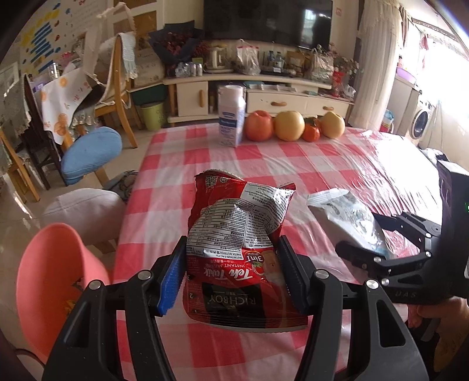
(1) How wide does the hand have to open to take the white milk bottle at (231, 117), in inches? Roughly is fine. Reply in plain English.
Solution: The span of the white milk bottle at (231, 117) from edge to edge is 2 in.
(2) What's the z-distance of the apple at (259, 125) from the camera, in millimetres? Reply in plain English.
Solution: Looking through the camera, the apple at (259, 125) is about 392 mm away.
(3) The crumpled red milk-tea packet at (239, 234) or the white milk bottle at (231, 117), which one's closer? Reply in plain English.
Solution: The nearer to the camera, of the white milk bottle at (231, 117) and the crumpled red milk-tea packet at (239, 234), is the crumpled red milk-tea packet.
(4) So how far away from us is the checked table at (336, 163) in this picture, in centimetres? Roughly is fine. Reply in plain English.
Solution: Seen from the camera, the checked table at (336, 163) lies at a depth of 38 cm.
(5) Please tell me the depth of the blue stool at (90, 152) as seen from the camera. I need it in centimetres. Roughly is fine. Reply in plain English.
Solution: The blue stool at (90, 152) lies at roughly 46 cm from the camera.
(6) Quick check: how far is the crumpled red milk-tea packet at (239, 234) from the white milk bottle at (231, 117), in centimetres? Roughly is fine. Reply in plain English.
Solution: The distance of the crumpled red milk-tea packet at (239, 234) from the white milk bottle at (231, 117) is about 31 cm.
